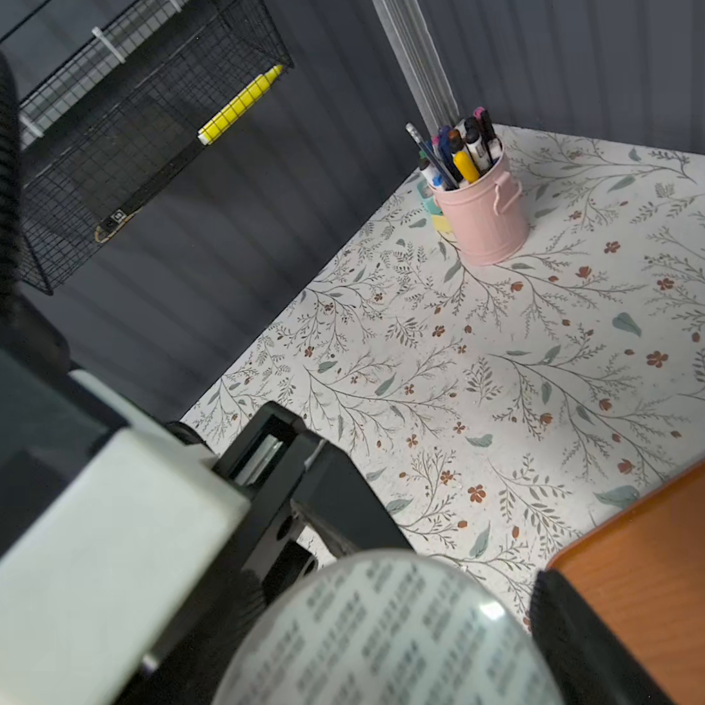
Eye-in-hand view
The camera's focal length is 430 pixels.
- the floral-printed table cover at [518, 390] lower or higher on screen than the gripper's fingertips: Higher
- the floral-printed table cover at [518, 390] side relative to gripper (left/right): Right
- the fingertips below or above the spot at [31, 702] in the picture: Above
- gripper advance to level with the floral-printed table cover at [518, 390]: 12.5 in
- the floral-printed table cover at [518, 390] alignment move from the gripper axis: Right: 4.6 in, down: 5.7 in
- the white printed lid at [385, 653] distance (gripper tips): 1.1 in
